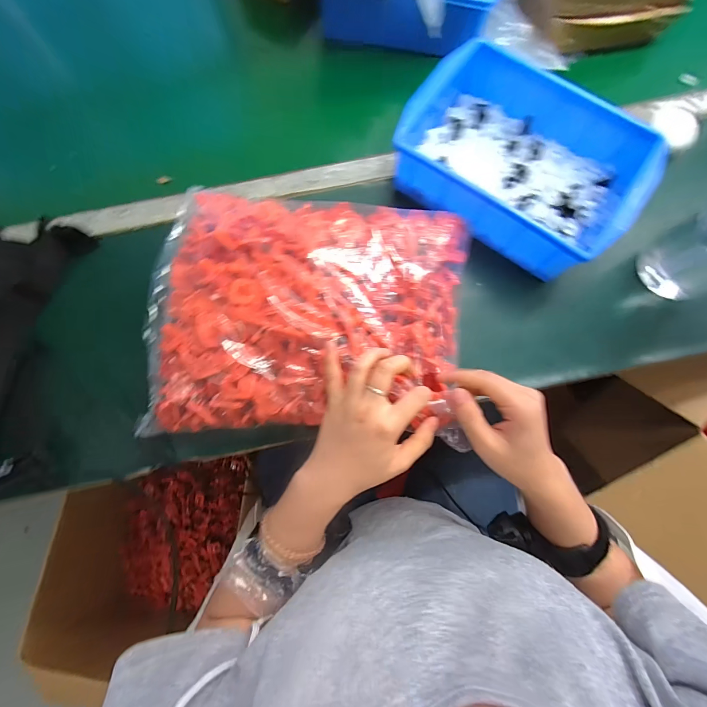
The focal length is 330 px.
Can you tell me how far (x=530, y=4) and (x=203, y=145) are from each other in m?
0.746

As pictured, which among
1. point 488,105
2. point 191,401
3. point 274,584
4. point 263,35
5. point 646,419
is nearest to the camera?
point 274,584

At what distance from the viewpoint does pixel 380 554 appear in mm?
289

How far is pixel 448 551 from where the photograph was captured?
10.96 inches

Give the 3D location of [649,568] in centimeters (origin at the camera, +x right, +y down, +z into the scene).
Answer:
(30.2, 21.9, 33.5)

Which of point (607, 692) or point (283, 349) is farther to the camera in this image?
point (283, 349)

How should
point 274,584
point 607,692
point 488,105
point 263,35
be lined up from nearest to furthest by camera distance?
1. point 607,692
2. point 274,584
3. point 488,105
4. point 263,35

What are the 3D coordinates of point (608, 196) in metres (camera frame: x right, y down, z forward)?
(0.309, -0.190, 0.398)

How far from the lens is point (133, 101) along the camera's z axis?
74.6 cm

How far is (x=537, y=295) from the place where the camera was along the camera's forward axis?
16.22 inches

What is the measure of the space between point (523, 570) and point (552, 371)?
0.738ft

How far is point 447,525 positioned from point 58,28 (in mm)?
1076

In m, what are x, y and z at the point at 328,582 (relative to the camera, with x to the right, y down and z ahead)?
(-0.019, 0.179, 0.257)

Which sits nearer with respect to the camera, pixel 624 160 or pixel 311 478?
pixel 311 478

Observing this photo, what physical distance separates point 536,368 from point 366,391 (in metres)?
0.238

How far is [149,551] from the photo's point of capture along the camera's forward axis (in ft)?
3.098

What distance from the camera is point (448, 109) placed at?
42.0 centimetres

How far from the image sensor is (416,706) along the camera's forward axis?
180mm

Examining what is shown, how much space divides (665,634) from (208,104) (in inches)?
45.34

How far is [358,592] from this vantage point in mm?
244

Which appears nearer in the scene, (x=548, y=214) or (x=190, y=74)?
(x=548, y=214)

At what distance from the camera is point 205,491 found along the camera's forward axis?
0.924m

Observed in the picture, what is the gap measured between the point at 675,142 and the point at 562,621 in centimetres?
55.4
